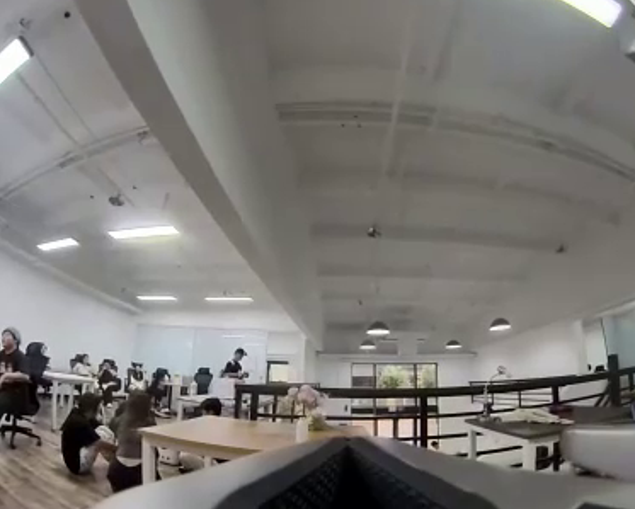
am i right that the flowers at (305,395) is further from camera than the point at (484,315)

No.

